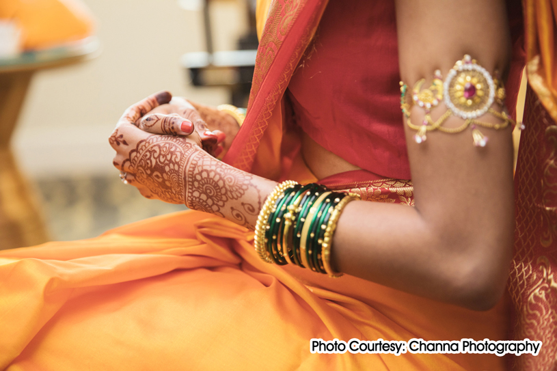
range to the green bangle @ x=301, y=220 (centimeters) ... 51
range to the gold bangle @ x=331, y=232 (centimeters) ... 50
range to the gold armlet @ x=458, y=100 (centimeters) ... 47
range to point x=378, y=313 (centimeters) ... 59
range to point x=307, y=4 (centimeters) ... 54
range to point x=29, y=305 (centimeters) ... 54
